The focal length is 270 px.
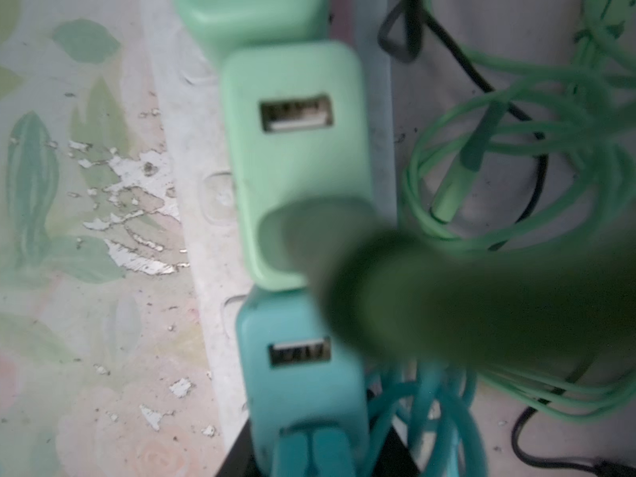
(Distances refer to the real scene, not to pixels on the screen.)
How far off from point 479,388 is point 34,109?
0.245m

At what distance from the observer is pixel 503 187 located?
12.5 cm

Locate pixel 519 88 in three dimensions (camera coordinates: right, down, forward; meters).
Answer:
(0.084, -0.059, 0.117)

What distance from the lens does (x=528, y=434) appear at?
146 mm

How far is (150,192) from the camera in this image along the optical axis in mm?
123

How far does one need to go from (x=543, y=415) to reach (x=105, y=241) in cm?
24.1

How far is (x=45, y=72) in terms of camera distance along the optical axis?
0.114 meters

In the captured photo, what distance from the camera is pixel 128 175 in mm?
121

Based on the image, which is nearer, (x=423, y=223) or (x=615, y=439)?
(x=423, y=223)

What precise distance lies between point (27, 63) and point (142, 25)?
0.052 meters

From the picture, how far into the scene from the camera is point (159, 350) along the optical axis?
0.135 meters

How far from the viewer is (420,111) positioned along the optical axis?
0.119 m

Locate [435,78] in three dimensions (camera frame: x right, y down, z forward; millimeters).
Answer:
(49, -63, 117)

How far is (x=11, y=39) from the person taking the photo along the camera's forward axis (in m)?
0.112

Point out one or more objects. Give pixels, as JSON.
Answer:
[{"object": "teal plug", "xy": [297, 392]}, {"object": "strip", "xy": [205, 289]}, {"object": "green charger", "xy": [293, 165]}]

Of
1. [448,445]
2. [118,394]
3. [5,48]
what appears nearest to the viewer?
[448,445]

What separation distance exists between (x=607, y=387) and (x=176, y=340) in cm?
22.7

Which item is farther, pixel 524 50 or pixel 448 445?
pixel 524 50
